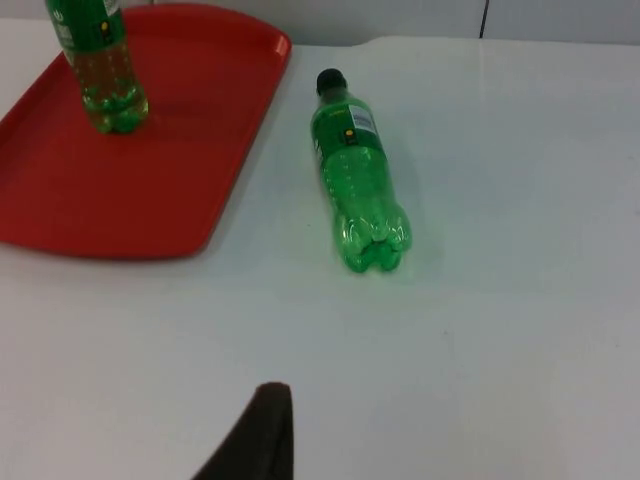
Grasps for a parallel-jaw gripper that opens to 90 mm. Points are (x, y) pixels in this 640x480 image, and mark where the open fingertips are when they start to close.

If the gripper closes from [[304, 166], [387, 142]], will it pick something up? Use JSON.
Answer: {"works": true}

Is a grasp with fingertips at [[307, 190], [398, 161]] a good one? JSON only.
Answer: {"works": true}

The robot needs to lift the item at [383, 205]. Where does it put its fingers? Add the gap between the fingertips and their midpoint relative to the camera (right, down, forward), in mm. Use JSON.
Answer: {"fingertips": [[305, 161], [389, 149]], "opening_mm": 78, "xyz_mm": [26, -92, 549]}

